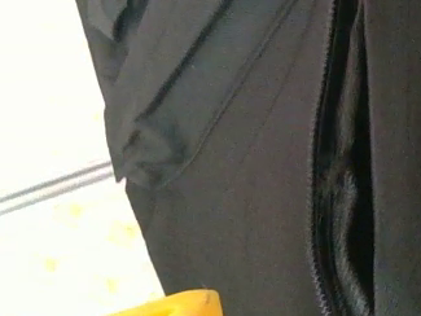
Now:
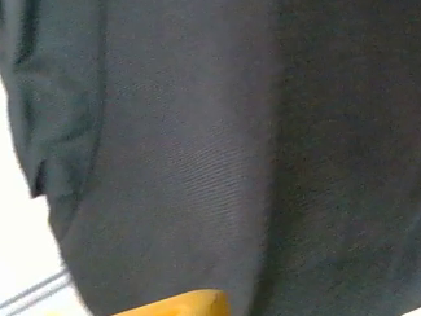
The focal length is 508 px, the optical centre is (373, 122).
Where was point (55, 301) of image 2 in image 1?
[78, 194]
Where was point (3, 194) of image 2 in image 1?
[49, 86]
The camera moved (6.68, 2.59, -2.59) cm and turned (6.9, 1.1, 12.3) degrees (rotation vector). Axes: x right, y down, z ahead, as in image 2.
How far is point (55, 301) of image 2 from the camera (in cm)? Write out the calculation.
Match in image 1: (78, 194)
Lens distortion: too large to triangulate
Estimated depth ~ 83.6 cm
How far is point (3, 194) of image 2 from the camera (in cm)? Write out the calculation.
Match in image 1: (49, 86)
Lens distortion: too large to triangulate
Estimated depth ~ 67.4 cm
